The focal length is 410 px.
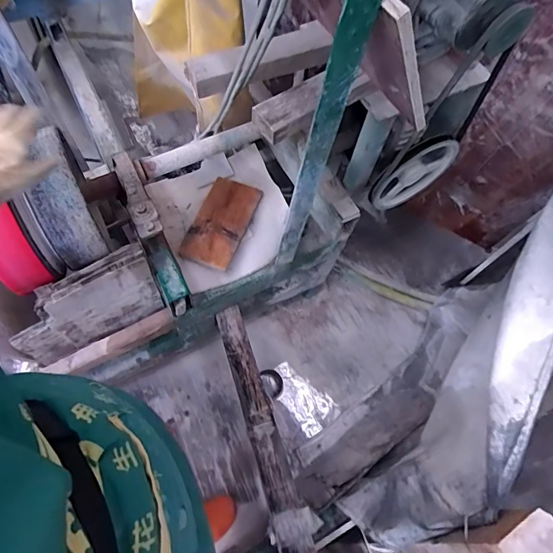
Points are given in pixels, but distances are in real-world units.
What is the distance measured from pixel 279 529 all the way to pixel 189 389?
19.76 inches

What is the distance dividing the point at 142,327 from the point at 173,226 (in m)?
0.244

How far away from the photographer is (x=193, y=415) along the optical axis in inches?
45.58

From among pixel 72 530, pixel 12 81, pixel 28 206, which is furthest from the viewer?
pixel 12 81

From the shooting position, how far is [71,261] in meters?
0.671

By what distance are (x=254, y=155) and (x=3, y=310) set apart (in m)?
0.667

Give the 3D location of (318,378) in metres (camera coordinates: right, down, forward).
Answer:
(0.116, 0.298, 1.244)

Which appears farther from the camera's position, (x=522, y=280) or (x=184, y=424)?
(x=184, y=424)

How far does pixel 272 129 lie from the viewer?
26.27 inches

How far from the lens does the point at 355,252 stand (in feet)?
4.559

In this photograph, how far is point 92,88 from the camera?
939mm

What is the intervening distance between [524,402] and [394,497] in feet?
0.978

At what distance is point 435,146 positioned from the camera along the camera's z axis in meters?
0.804

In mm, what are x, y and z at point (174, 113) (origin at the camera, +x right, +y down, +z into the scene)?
(-364, -579, 1389)

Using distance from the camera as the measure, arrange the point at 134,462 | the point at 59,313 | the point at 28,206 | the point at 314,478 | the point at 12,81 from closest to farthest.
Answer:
1. the point at 134,462
2. the point at 28,206
3. the point at 59,313
4. the point at 12,81
5. the point at 314,478

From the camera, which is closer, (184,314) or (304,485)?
(184,314)

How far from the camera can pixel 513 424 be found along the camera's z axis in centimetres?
61.4

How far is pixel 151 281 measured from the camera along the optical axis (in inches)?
32.35

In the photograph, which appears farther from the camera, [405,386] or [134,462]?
[405,386]

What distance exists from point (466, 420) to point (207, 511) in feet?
2.216

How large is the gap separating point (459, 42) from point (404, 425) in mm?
819

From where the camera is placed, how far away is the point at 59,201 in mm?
608

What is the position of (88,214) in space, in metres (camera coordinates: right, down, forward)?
(-0.309, -0.102, 0.637)
